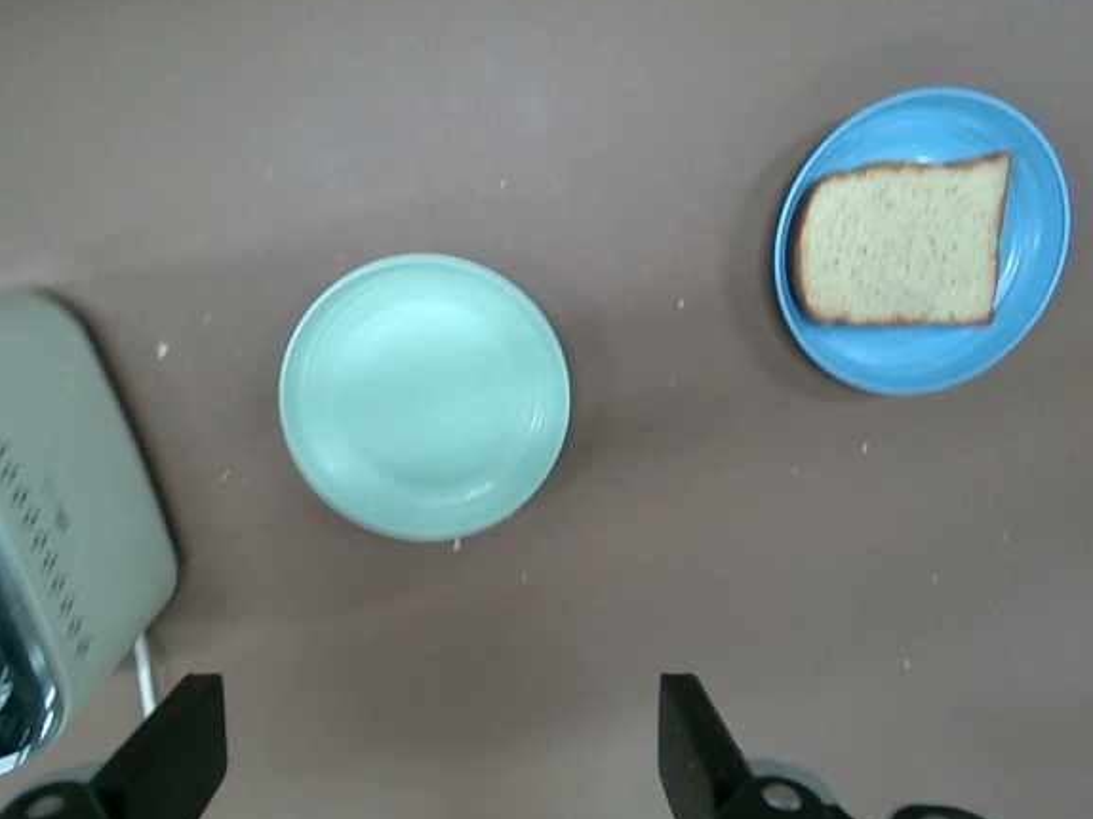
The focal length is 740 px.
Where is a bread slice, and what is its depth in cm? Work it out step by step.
Position in the image: (897, 240)
Opposite edges: (794, 239), (998, 239)
Span in pixels = 998 - 794 = 204 px
Real span ≈ 13.4 cm
Depth = focal length × real span / span in pixels = 740 × 13.4 / 204 = 48.6 cm
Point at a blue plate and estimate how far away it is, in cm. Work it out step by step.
Position in the image: (935, 124)
Opposite edges: (922, 90), (922, 393)
Span in pixels = 393 - 90 = 303 px
Real span ≈ 20.1 cm
Depth = focal length × real span / span in pixels = 740 × 20.1 / 303 = 49.1 cm
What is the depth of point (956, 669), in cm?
59.6
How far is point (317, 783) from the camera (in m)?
0.612
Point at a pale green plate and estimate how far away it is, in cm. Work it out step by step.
Position in the image: (423, 387)
Opposite edges: (280, 398), (568, 398)
Span in pixels = 568 - 280 = 288 px
Real span ≈ 19.9 cm
Depth = focal length × real span / span in pixels = 740 × 19.9 / 288 = 51.1 cm
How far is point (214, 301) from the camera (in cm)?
51.3
